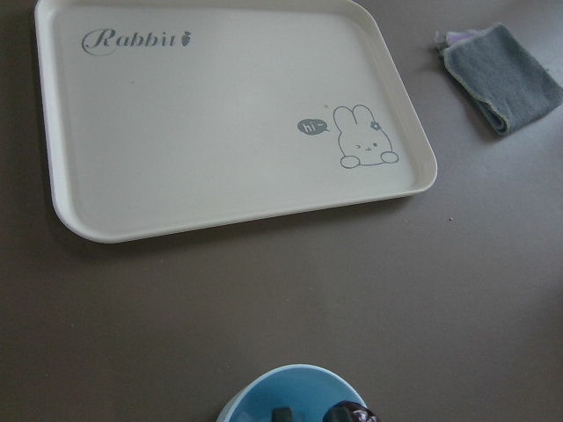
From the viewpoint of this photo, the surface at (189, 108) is 328 millimeters away.
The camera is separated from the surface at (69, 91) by 302 millimeters.
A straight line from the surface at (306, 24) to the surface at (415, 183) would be 190 millimeters long.
